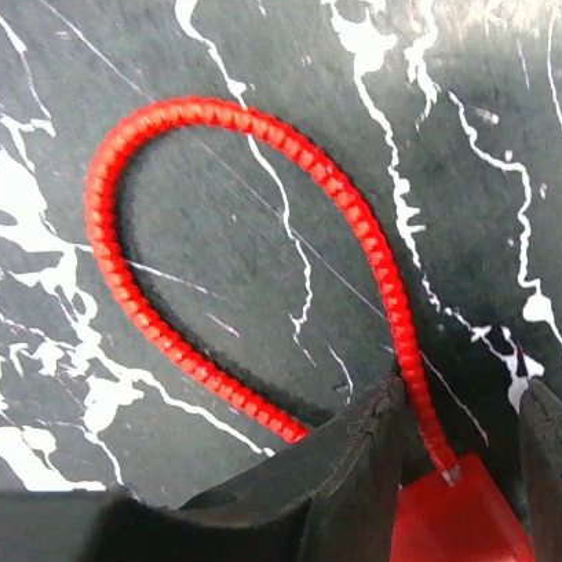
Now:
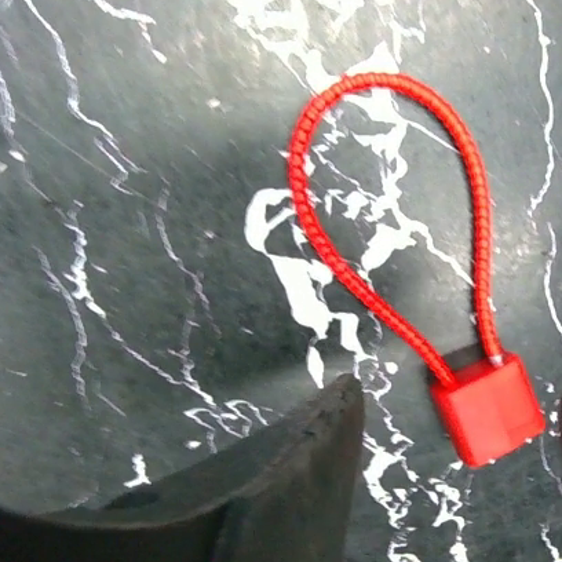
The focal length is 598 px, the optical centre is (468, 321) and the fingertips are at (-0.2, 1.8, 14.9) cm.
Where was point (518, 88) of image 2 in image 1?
[218, 168]
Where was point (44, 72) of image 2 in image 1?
out of view
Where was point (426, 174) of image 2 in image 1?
[124, 308]
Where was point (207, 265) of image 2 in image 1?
out of view
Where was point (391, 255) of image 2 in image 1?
[119, 412]
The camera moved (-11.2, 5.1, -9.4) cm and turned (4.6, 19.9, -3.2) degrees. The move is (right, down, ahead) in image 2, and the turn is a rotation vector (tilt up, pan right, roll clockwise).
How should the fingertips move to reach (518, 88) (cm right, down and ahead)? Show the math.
In image 1: (218, 168)
Lens distortion: small
Corrected for the turn = (218, 168) rotated by (-4.6, -19.9, 3.2) degrees = (-61, 164)
Disparity in x = -61 − 518 = -579 px
Pixels from centre = -61 − 468 = -529 px
Depth = (focal length × move right − pixels from centre × move ahead) / disparity = (598 × (-11.2) − (-529) × (-9.4)) / (-579) = (-6697.6 − 4972.6) / (-579) = -11670.2 / (-579) = 20.2 cm
Right of the camera = (x − centre x) × depth / focal length = (518 − 468) × 20.2 / 598 = 1.7 cm
Down from the camera = (y − centre y) × depth / focal length = (88 − 321) × 20.2 / 598 = -7.9 cm
Offset = (right, down, depth) − fingertips = (1.7, -7.9, 20.2) − (-0.2, 1.8, 14.9) = (1.9, -9.7, 5.3) cm
Between the fingers? no
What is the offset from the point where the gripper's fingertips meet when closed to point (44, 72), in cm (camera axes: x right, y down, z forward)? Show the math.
In image 1: out of view, so can't triangulate
Estimated depth ≈ 16.0 cm
Right of the camera ≈ -11.5 cm
Down from the camera ≈ -6.8 cm
Offset = (right, down, depth) − fingertips = (-11.5, -6.8, 16.0) − (-0.2, 1.8, 14.9) = (-11.3, -8.6, 1.1) cm
Between the fingers? no
